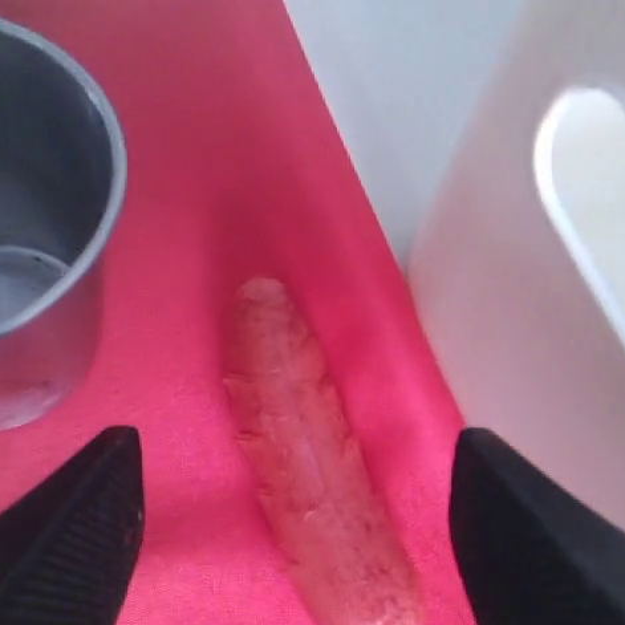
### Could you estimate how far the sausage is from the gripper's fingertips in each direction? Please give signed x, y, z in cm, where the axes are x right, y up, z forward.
[0.3, -1.9, 4.2]

